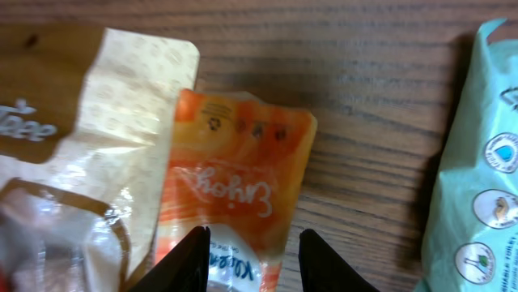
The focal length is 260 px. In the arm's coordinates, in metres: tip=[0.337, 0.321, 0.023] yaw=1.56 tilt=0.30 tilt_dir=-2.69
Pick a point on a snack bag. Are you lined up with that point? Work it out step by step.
Snack bag: at (244, 139)
Going straight down, the gripper lands at: (257, 238)
Offset right in the picture: about -0.005 m
Offset up in the picture: about 0.037 m
Picture right, in the arm's axes = (cos(yaw), sin(yaw)) = (cos(1.56), sin(1.56)) = (0.011, 1.000)
Picture up, in the arm's axes = (-sin(yaw), cos(yaw)) = (-1.000, 0.011)
Move = offset right * picture right + offset up * picture up = -0.005 * (0.011, 1.000) + 0.037 * (-1.000, 0.011) = (-0.037, -0.005) m
Target = tip + move = (0.337, 0.321) + (-0.037, -0.005) = (0.300, 0.316) m
Length of the move = sqrt((-0.037)^2 + (-0.005)^2) = 0.037 m
Lined up (within 0.02 m)? 0.037 >= 0.02, so no
